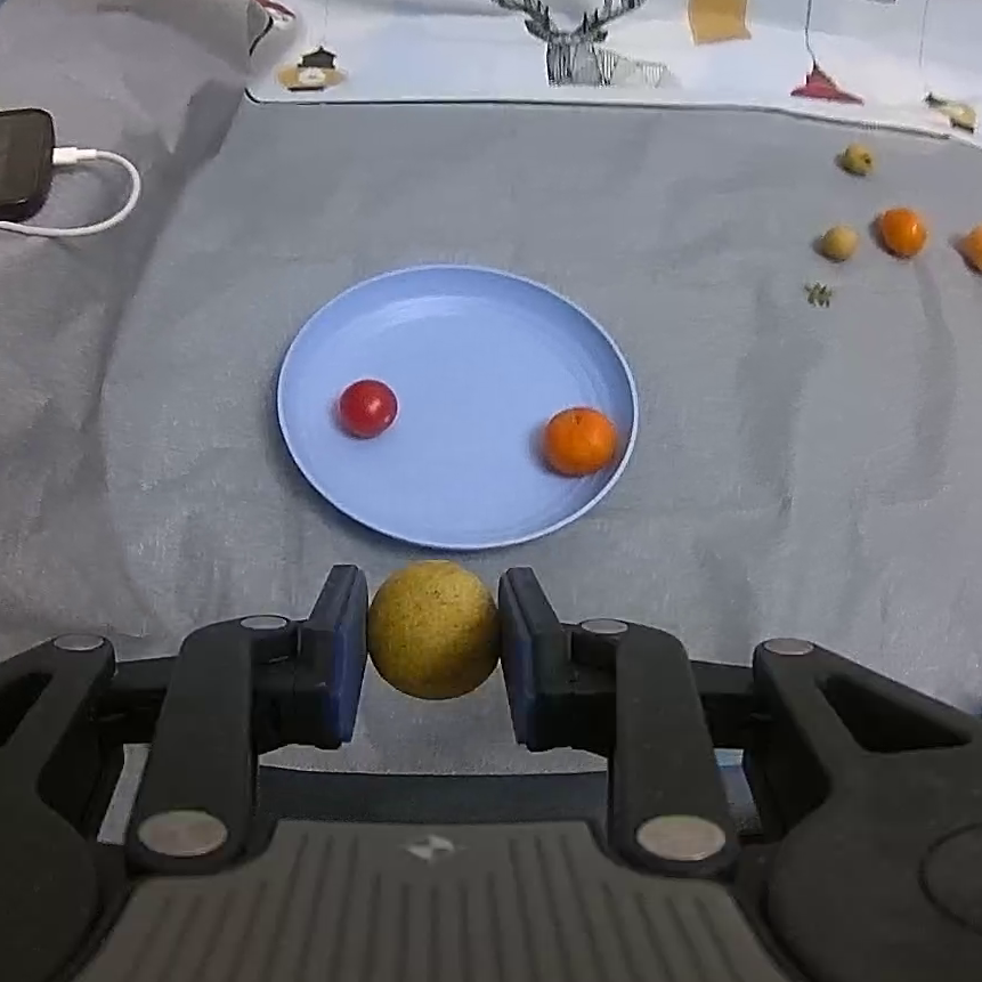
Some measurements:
Q1. If the small orange at pixel x=579, y=441 and the small red fruit at pixel x=368, y=407 were accidentally swapped, on which side of the small orange at pixel x=579, y=441 would the small red fruit at pixel x=368, y=407 then be, left or right?
A1. right

Q2. When shrinking the frame from the left edge only, which survives the crop longest, the small orange at pixel x=579, y=441 or the small red fruit at pixel x=368, y=407?
A2. the small orange

Q3. If a grayscale depth render shows close things white and distant things black, which would be blacker, the yellow-brown round fruit at pixel x=433, y=630 or the small orange at pixel x=579, y=441?
A3. the small orange

Q4. If a cord tied at the lens exactly reached the small red fruit at pixel x=368, y=407, would it be too short for the yellow-brown round fruit at pixel x=433, y=630?
A4. no

